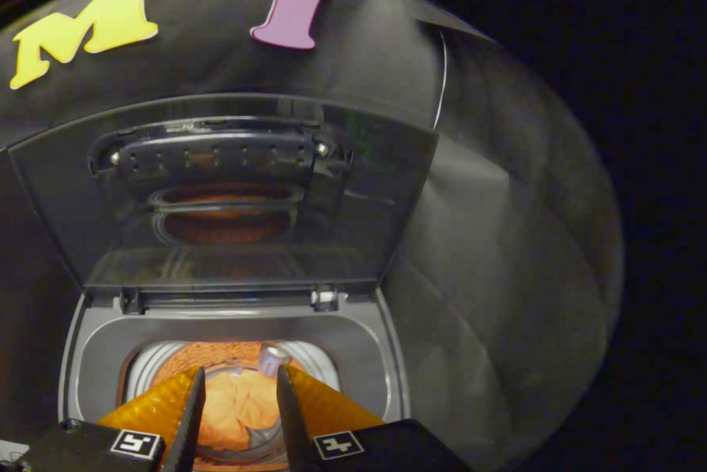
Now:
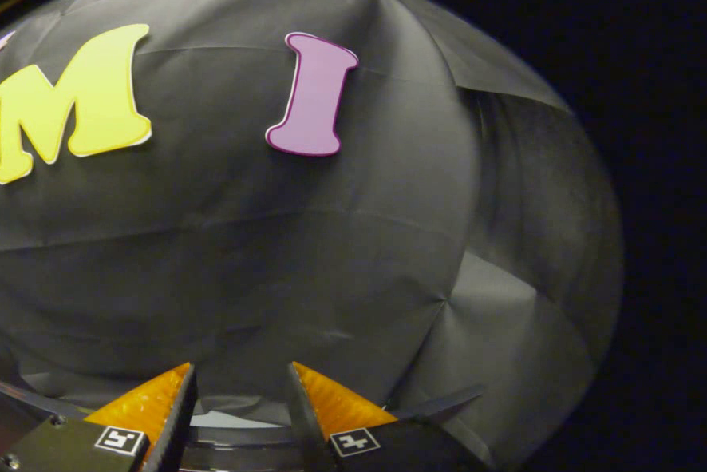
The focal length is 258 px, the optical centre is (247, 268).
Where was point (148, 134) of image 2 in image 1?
[154, 32]
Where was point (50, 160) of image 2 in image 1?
[67, 60]
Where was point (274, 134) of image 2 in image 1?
[258, 31]
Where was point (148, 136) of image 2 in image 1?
[154, 33]
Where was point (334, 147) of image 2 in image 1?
[310, 44]
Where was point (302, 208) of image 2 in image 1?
[284, 82]
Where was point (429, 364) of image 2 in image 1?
[413, 234]
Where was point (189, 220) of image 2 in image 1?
[185, 90]
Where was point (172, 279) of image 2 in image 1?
hidden
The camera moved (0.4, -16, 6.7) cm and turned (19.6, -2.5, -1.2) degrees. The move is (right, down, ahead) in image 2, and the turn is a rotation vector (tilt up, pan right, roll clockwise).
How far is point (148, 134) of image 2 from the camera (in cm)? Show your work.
Match in image 1: (154, 32)
Lens distortion: too large to triangulate
Depth by eye ~ 32.7 cm
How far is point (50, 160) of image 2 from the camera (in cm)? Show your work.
Match in image 1: (67, 60)
Lens distortion: too large to triangulate
Depth by eye ~ 31.0 cm
